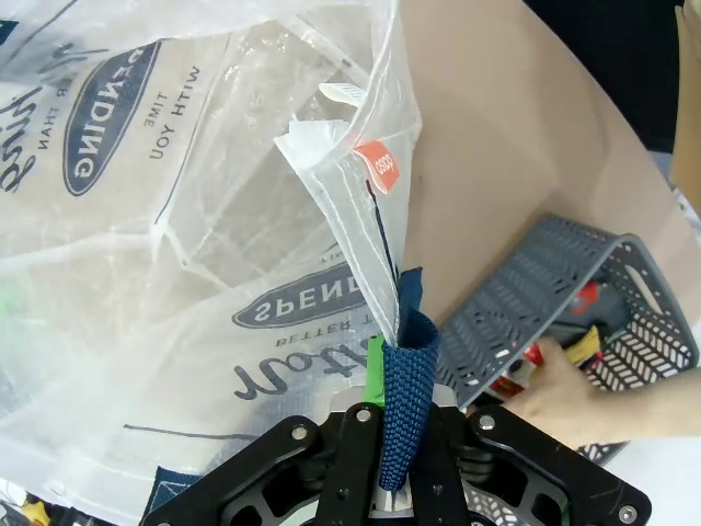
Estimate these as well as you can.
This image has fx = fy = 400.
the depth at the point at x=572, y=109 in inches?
12.7 inches
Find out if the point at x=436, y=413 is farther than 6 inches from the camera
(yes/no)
No
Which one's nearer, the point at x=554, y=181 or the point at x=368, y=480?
The point at x=368, y=480
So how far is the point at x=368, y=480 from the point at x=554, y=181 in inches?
14.1 inches
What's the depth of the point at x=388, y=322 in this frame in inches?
4.2 inches
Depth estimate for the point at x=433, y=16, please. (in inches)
12.0 inches
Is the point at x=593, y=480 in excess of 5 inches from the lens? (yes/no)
No
